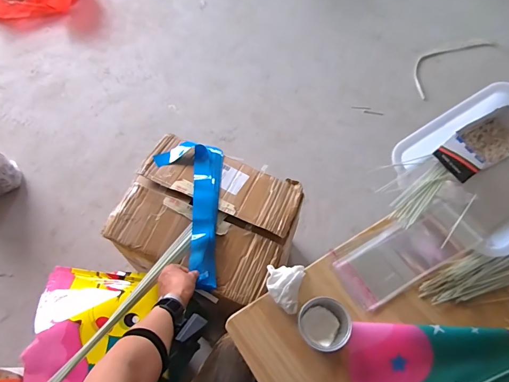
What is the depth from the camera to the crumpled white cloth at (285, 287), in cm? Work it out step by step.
Opposite edges: (288, 266), (288, 314)
True size parallel to the image plane ≈ 8.1 cm
Apparent size = 314 - 266 = 48 px
Focal length ≈ 350 px
Distance = focal length · true size / apparent size = 350 · 8.1 / 48 = 59.1 cm
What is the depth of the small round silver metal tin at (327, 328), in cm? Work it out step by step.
Opposite edges: (324, 296), (324, 353)
True size parallel to the image plane ≈ 9.3 cm
Apparent size = 353 - 296 = 57 px
Distance = focal length · true size / apparent size = 350 · 9.3 / 57 = 57.1 cm
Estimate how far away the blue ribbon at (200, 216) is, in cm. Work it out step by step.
Opposite edges: (168, 151), (214, 290)
True size parallel to the image plane ≈ 36.2 cm
Apparent size = √((214 - 168)² + (290 - 151)²) = 146 px
Distance = focal length · true size / apparent size = 350 · 36.2 / 146 = 86.8 cm
